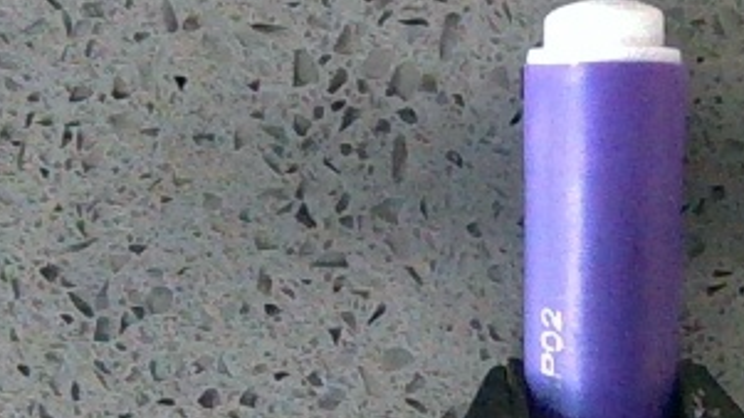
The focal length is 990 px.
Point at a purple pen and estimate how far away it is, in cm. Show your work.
Pixel: (601, 85)
Edge pixels: (528, 386), (672, 388)
Size in pixels = √((672 - 528)² + (388 - 386)²) = 144 px
Physical size ≈ 1.3 cm
Depth = focal length · physical size / size in pixels = 990 · 1.3 / 144 = 8.9 cm
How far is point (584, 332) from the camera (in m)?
0.09
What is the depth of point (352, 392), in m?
0.10
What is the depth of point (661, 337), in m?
0.09
